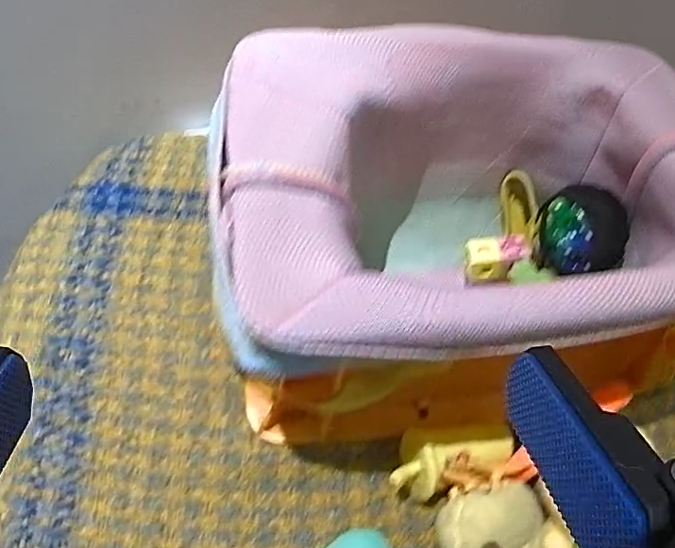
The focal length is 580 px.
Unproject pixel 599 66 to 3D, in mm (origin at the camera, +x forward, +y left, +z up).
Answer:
(327, -171, 125)

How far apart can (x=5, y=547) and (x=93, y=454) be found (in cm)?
7.9

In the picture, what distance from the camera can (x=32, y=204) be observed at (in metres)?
0.521

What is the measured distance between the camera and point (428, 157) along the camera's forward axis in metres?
0.344

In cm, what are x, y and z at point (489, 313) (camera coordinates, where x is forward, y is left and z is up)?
(21.6, -5.8, -1.6)

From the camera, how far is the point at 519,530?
0.265 m

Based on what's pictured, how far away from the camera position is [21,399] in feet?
0.322

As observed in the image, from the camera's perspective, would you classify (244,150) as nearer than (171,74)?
Yes

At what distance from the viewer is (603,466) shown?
7.8cm

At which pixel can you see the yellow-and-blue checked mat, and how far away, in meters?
(105, 397), 0.320 meters

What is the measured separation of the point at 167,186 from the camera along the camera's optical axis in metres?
0.418

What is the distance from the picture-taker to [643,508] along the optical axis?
68 millimetres

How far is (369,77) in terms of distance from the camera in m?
0.298

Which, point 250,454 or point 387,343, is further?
point 250,454

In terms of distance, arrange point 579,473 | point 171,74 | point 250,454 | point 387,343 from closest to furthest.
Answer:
point 579,473, point 387,343, point 250,454, point 171,74

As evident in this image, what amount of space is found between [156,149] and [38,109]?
4.53 inches

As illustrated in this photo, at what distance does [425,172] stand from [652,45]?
0.882 feet

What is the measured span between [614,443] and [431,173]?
28.8 centimetres
